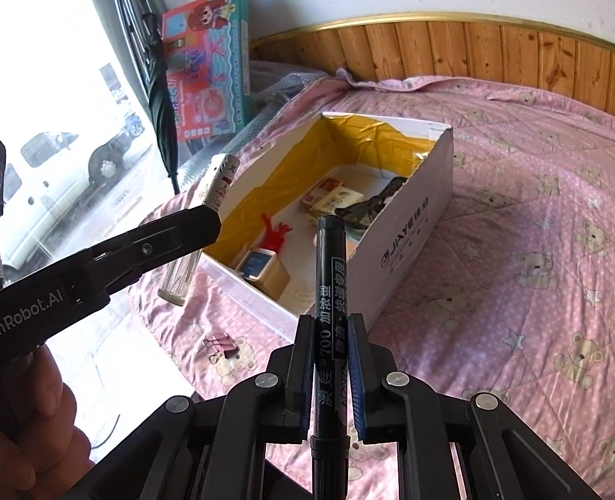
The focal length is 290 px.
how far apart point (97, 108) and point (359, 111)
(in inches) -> That's roughly 169.1 inches.
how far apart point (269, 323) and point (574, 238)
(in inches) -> That's roughly 16.9 inches.
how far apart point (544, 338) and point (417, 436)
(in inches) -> That's roughly 11.3 inches.
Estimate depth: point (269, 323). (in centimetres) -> Close to 34.3 centimetres.
